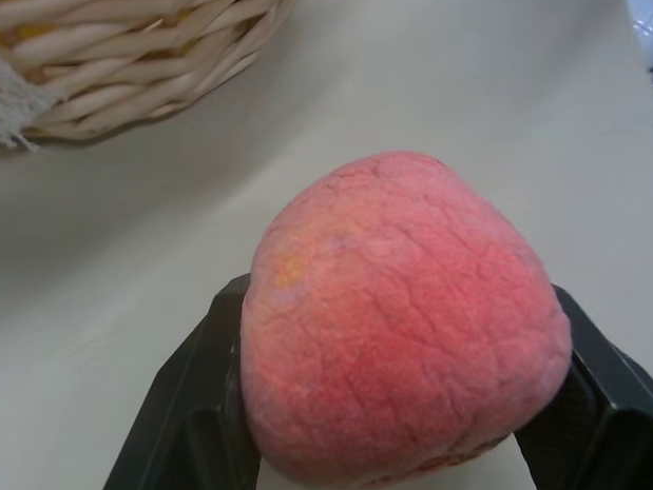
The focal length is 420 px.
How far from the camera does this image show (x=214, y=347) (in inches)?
2.55

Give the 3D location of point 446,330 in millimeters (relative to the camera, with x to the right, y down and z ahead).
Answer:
(16, 11, 55)

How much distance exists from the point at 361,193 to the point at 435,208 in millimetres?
11

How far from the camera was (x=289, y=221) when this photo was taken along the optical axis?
0.222 feet

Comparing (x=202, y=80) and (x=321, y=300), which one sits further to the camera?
(x=202, y=80)

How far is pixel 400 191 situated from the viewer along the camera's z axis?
2.50 inches

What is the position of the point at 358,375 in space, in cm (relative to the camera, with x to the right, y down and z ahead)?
(0.4, 1.7, 5.4)

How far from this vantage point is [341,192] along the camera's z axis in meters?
0.065

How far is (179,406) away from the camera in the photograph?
2.21 inches

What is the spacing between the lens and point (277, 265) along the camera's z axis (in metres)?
0.061

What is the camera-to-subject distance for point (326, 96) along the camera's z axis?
0.150 metres

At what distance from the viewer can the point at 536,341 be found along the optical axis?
5.6cm

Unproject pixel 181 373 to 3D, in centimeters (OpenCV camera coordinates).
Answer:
(-2.2, 1.9, 6.2)

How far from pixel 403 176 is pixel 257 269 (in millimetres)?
27

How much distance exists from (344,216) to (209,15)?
7.5cm

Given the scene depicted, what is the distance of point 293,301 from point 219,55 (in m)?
0.094

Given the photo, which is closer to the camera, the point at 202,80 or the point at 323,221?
the point at 323,221

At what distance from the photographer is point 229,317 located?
70 millimetres

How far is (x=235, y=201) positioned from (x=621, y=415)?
0.342ft

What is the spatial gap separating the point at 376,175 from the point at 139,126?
0.094 meters

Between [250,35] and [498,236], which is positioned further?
[250,35]
